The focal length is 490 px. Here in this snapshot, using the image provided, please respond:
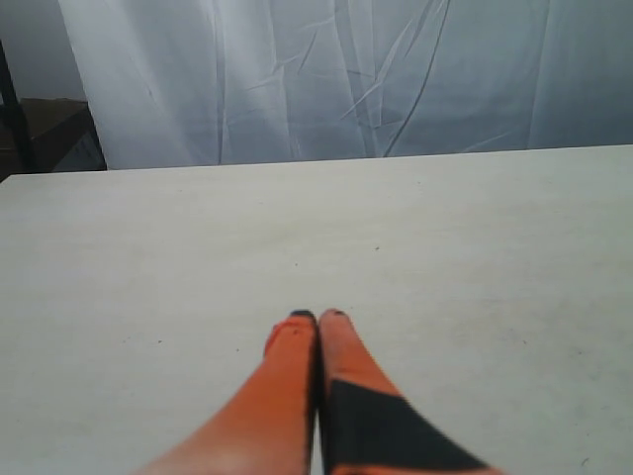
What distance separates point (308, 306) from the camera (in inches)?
16.85

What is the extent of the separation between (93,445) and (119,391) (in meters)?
0.044

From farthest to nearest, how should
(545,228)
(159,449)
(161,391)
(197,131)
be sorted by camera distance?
(197,131) → (545,228) → (161,391) → (159,449)

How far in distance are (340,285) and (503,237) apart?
0.618 feet

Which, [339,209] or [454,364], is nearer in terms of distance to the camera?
[454,364]

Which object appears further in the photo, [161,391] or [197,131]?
[197,131]

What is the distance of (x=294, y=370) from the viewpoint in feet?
0.285

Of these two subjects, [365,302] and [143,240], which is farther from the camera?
[143,240]

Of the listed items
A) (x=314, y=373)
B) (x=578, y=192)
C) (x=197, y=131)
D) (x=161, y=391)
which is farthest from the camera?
(x=197, y=131)

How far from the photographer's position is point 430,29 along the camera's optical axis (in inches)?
29.61

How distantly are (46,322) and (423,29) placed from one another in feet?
2.097

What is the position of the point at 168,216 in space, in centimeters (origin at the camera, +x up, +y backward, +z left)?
(-0.1, -58.2, 17.5)

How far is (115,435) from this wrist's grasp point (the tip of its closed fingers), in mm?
268

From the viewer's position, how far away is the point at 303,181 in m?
0.652

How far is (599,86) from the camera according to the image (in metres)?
0.795

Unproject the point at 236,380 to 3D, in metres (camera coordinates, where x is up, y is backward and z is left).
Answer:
(-0.121, -0.358, 0.057)

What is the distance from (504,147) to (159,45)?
591 millimetres

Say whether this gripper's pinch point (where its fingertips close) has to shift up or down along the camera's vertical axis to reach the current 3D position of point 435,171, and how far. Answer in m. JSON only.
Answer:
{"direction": "up", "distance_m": 0.092}

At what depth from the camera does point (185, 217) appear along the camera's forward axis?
578mm

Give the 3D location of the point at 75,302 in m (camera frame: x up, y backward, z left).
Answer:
(-0.079, -0.446, 0.218)

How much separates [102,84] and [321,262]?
0.507 m

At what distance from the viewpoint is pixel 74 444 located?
0.319 meters

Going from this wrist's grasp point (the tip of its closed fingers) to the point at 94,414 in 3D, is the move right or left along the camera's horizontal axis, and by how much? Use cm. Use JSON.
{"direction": "left", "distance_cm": 15.4}

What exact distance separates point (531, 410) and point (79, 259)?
436mm

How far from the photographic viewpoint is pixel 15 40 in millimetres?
850

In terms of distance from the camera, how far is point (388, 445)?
0.217ft

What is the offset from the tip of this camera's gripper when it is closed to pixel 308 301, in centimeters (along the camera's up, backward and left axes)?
(-4.4, -31.4, 0.8)
